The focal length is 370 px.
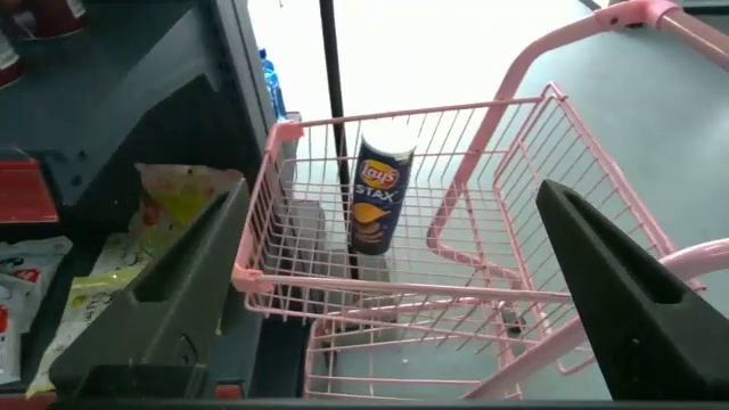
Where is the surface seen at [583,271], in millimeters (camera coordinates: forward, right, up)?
(94, 56, -18)

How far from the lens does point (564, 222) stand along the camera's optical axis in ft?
0.345

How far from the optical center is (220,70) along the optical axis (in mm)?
420

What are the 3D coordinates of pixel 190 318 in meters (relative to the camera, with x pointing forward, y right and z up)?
(0.081, -0.037, -0.025)

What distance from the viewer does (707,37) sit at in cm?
37.6

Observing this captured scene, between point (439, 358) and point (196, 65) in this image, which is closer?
point (196, 65)

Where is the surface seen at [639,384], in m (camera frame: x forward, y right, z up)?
(0.074, 0.055, -0.036)

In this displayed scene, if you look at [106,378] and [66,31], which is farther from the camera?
[66,31]

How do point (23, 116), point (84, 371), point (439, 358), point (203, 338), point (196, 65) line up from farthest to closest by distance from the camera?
point (439, 358), point (196, 65), point (23, 116), point (203, 338), point (84, 371)

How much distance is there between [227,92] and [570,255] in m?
0.434

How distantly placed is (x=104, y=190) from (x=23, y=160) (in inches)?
13.16

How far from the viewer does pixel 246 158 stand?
51.6cm

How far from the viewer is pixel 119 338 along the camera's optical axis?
0.218ft

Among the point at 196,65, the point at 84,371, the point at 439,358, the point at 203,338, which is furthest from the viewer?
the point at 439,358

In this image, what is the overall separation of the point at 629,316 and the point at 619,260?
16 millimetres

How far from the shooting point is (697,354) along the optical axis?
0.207 ft

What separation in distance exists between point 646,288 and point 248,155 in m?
0.490

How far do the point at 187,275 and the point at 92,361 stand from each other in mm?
23

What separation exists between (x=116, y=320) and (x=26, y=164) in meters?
0.267

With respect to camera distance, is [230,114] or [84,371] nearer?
[84,371]

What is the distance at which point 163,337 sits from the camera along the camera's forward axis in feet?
0.227

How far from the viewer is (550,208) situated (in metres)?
0.114

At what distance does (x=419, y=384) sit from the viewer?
85.9cm
